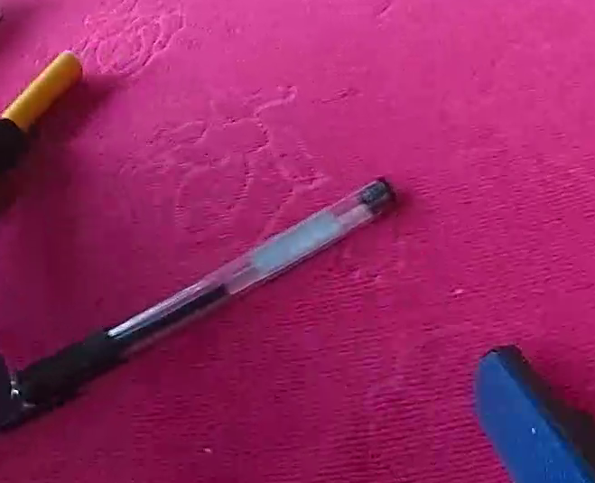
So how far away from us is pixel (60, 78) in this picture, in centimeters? 20.0 cm
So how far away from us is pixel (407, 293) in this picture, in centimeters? 13.6 cm
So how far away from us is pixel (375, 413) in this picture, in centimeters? 12.2 cm
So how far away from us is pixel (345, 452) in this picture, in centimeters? 11.9 cm
